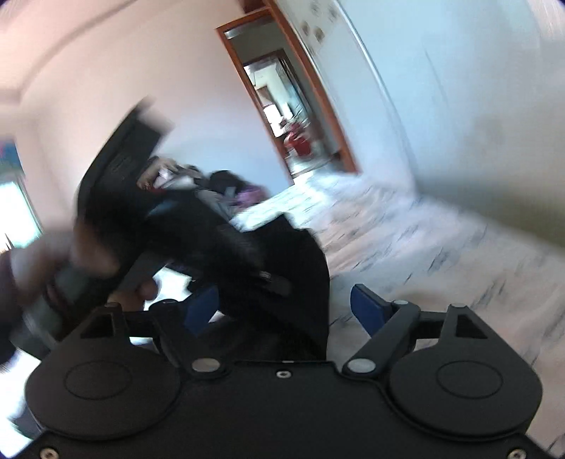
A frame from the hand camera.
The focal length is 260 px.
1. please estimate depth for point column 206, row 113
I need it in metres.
2.388 metres
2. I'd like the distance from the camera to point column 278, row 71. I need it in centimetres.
378.2 centimetres
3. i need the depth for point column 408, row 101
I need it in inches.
25.7 inches
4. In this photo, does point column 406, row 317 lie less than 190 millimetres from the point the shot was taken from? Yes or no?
yes
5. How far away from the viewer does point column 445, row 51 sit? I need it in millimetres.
377 millimetres
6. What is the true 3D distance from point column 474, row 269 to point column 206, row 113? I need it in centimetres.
269.4 centimetres
